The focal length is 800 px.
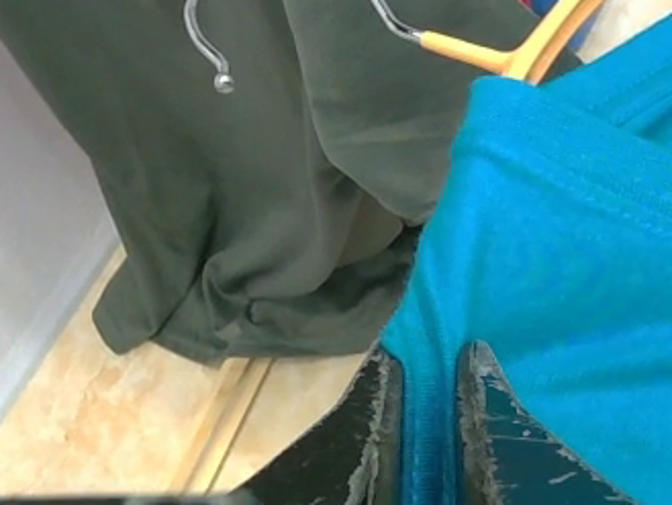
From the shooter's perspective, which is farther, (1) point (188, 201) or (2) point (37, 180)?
(2) point (37, 180)

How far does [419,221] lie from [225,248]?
357mm

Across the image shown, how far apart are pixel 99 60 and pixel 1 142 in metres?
0.180

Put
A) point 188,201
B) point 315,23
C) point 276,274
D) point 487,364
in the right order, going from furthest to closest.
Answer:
1. point 188,201
2. point 276,274
3. point 315,23
4. point 487,364

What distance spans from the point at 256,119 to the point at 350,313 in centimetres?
18.3

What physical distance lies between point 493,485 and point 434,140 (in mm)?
287

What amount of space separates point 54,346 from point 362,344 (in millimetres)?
326

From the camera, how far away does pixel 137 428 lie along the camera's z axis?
0.697 metres

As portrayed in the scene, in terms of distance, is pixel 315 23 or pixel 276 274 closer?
pixel 315 23

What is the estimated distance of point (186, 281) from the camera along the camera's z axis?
73.5 centimetres

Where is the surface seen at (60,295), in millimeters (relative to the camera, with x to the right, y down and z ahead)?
(-267, 42, 814)

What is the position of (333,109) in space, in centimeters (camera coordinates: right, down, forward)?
(0.0, -6.3, 35.8)

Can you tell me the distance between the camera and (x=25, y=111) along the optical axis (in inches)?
29.58

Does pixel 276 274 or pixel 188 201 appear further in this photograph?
pixel 188 201

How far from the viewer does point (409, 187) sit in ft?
1.234

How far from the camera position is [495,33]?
0.309 metres

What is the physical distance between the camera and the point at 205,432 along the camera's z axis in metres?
0.660

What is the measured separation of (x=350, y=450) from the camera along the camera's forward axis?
0.309 ft

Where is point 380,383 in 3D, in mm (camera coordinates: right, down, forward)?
(7, 20, 122)

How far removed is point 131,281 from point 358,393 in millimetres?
646

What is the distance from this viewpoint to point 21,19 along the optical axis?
1.924 feet

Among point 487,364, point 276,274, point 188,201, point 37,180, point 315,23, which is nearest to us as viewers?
point 487,364

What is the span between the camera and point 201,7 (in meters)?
0.442
